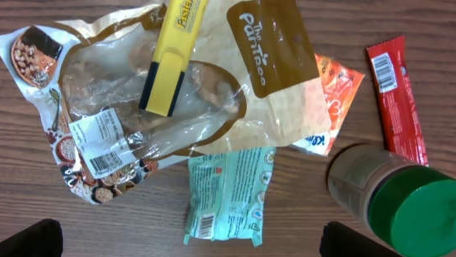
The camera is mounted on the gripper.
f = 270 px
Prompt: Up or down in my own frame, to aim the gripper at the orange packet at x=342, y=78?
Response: up

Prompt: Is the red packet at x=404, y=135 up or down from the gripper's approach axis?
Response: down

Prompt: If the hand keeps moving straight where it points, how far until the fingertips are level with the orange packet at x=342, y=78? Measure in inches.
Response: approximately 5.7 in

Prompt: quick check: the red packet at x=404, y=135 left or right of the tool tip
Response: right

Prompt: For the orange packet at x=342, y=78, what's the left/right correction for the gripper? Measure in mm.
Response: right 119 mm

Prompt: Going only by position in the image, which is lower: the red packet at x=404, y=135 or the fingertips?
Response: the fingertips

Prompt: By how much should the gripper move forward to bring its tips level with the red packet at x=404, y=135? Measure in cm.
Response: approximately 15.5 cm

